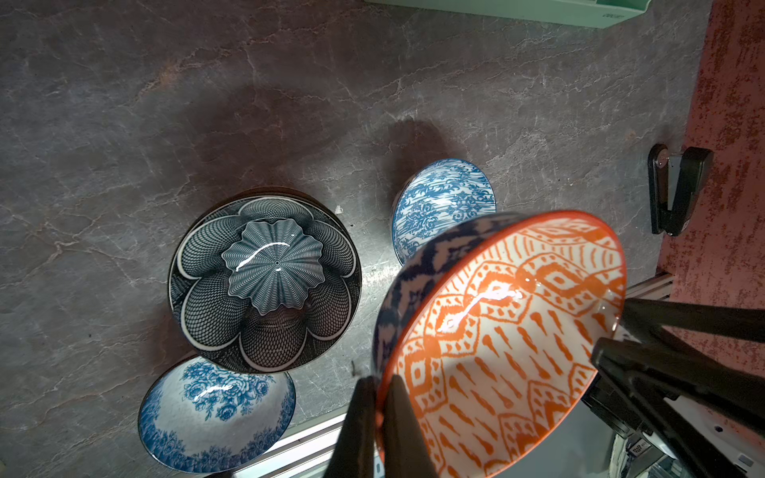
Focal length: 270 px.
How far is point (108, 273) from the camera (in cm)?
22.6
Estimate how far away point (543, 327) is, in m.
0.141
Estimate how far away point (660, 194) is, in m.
0.448
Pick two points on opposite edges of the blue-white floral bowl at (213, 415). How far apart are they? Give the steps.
Physical span ≈ 11.7 cm
Edges: (141, 405), (283, 431)
Span in the image = √((283 − 141)² + (431 − 405)²) = 144 px
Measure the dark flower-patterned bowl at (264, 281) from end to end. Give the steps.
Physical span ≈ 11.4 cm
Edges: (222, 204), (308, 361)
Span in the image = √((308 − 222)² + (361 − 204)²) = 179 px
